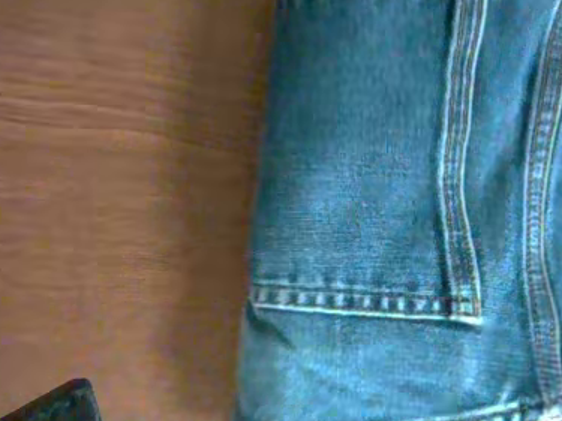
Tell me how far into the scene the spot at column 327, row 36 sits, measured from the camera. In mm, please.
193
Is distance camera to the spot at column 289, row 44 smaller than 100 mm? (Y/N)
N
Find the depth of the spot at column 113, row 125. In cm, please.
22.7
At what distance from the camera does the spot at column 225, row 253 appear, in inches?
9.1
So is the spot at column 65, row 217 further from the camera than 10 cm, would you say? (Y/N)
Y
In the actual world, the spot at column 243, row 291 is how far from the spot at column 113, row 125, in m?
0.094
